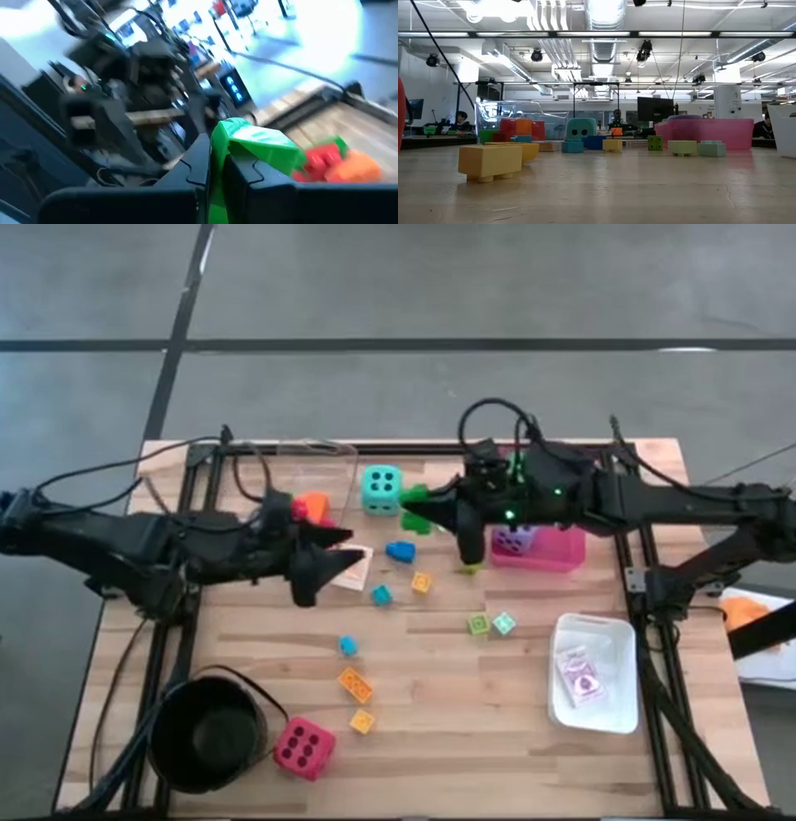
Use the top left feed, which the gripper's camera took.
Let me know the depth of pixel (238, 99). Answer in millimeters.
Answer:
Roughly 2469 millimeters from the viewpoint.
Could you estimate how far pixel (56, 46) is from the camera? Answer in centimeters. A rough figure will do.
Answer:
It's roughly 396 centimeters from the lens.
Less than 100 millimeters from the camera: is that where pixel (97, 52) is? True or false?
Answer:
false
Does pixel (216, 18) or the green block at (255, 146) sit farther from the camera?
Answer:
Pixel (216, 18) is further away.
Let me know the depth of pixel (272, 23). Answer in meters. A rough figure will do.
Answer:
About 4.65 meters.
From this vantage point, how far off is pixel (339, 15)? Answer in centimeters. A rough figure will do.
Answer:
310 centimeters from the camera.
